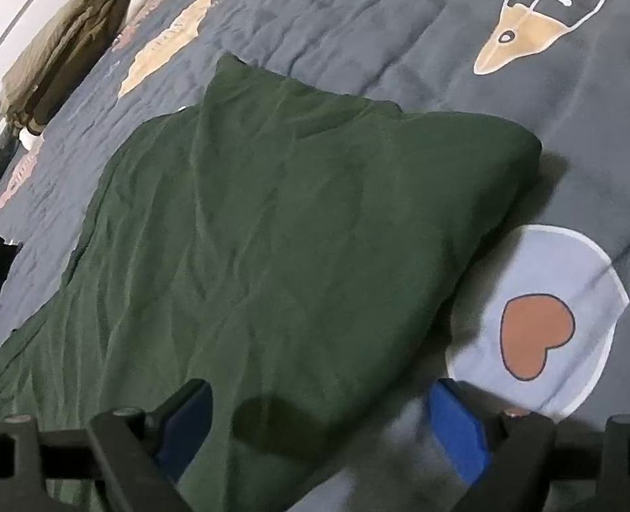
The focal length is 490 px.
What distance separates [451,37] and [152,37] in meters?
0.749

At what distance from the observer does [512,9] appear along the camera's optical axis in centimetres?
20.9

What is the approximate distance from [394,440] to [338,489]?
0.025m

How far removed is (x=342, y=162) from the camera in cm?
20.9

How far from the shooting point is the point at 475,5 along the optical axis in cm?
23.2

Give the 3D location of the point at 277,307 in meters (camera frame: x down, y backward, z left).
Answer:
(0.019, -0.187, 0.014)

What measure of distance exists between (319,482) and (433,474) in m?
0.042

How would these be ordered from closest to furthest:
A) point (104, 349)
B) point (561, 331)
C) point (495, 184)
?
point (561, 331), point (495, 184), point (104, 349)

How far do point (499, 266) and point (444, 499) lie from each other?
0.075 meters

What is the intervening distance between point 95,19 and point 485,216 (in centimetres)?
133.6

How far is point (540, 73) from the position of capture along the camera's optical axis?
7.08 inches

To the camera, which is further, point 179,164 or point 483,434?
point 179,164

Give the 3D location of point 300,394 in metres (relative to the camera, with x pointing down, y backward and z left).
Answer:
(0.046, -0.163, 0.005)

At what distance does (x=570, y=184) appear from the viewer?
0.488ft

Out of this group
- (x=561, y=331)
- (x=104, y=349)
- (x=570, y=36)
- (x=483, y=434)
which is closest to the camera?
(x=483, y=434)

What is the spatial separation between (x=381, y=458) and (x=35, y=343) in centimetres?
33.8

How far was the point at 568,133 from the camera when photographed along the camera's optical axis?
0.158 meters

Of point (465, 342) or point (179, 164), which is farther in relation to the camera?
point (179, 164)

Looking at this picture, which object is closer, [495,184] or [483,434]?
[483,434]

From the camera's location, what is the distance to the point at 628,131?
141 mm

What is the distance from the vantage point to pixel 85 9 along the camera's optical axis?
44.29 inches

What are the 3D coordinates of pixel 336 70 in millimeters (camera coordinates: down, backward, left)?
(-114, -292, -13)

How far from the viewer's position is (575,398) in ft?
0.382
